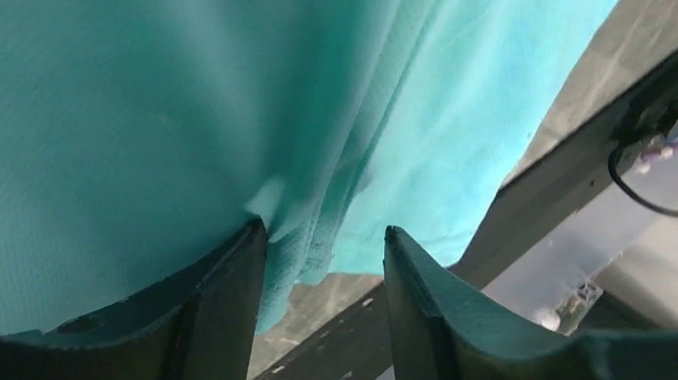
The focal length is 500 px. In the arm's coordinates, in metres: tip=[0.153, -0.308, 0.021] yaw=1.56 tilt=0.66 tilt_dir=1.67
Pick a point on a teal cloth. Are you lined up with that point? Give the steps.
Teal cloth: pixel (186, 52)
Going straight down, the gripper lands at: (305, 217)
Offset right in the image ≈ -0.022 m
Offset up in the image ≈ 0.064 m
Image right, in the arm's axes = (cos(yaw), sin(yaw)) = (cos(1.56), sin(1.56)) = (0.011, 1.000)
Image up, in the arm's axes = (-sin(yaw), cos(yaw)) = (-1.000, 0.011)
Move = offset right × image right + offset up × image up = -0.022 × (0.011, 1.000) + 0.064 × (-1.000, 0.011) = (-0.064, -0.021) m
Target = tip + move = (0.153, -0.308) + (-0.064, -0.021) = (0.089, -0.329) m
Distance to move = √((-0.064)² + (-0.021)²) = 0.067 m
Lined up (within 0.02 m)? 0.067 ≥ 0.02, so no
